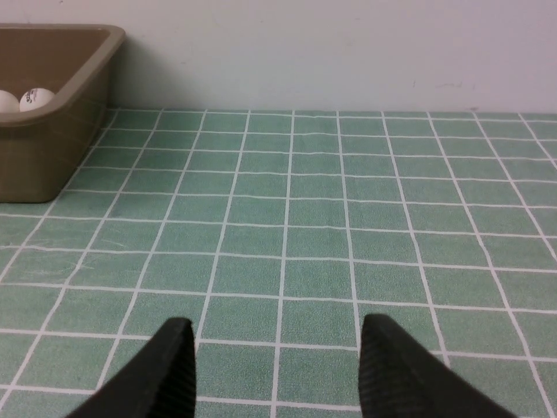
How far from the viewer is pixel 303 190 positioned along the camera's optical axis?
459mm

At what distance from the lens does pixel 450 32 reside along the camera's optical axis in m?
0.549

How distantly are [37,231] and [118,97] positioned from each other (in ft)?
0.793

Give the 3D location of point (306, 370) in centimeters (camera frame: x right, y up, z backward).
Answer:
(1.6, -9.3, -30.1)

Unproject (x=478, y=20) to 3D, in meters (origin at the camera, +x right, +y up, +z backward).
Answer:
(0.200, 0.189, -0.541)

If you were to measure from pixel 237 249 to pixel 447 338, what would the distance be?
6.17 inches

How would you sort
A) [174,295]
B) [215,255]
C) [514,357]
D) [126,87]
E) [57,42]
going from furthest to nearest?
1. [126,87]
2. [57,42]
3. [215,255]
4. [174,295]
5. [514,357]

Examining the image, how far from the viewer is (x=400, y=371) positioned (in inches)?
3.54

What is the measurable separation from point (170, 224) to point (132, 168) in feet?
0.329

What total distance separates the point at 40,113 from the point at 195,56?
0.777ft

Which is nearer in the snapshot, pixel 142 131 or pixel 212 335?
pixel 212 335

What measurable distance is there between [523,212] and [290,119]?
25.3 centimetres

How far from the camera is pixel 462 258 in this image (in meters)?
0.388

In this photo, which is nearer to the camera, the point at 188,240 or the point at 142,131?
the point at 188,240

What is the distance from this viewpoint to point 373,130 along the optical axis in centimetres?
55.7

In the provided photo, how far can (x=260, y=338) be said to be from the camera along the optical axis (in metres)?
0.320

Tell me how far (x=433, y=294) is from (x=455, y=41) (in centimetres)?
31.4

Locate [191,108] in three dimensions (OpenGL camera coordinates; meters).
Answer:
(-0.100, 0.114, -0.599)

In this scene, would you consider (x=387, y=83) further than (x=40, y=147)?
Yes

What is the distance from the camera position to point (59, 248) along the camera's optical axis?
1.277ft

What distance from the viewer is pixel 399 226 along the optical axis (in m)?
0.418

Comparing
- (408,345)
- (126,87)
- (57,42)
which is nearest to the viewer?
(408,345)

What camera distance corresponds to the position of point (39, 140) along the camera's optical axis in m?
0.389
